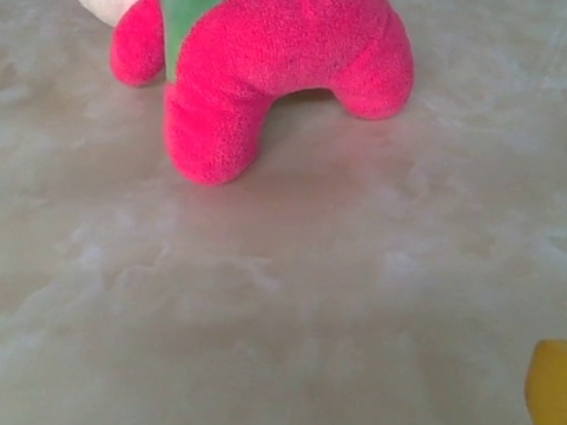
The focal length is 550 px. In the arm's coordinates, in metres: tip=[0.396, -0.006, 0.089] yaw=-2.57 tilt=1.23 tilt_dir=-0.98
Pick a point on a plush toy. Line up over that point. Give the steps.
Plush toy: pixel (245, 4)
Where the gripper would land: below the image
Error right in the image: about -0.005 m
Error up in the image: about 0.127 m
Image right, in the arm's axes = (cos(yaw), sin(yaw)) = (cos(-2.57), sin(-2.57)) = (-0.841, -0.541)
Image up, in the arm's axes = (-sin(yaw), cos(yaw)) = (0.541, -0.841)
Move = error right * image right + error up * image up = -0.005 * (-0.841, -0.541) + 0.127 * (0.541, -0.841) = (0.073, -0.104) m
New position = tip + move = (0.396, -0.006) + (0.073, -0.104) = (0.469, -0.110) m
Distance to move = sqrt(0.073^2 + (-0.104)^2) = 0.127 m
Lined up before moving (within 0.02 m)? 0.127 >= 0.02, so no
